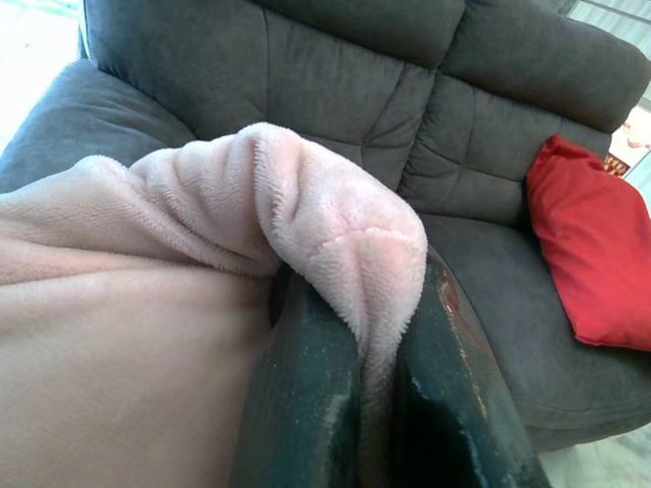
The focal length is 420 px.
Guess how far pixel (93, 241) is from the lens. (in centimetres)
Around 9.7 cm.
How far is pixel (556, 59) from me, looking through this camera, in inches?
Around 36.9 in.
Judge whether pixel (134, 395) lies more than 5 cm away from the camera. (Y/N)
Y.
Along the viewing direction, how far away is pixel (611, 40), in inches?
Around 39.3 in.
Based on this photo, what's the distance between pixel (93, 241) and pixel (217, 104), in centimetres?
Around 65.6 cm.
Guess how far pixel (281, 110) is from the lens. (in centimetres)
Around 75.6 cm.
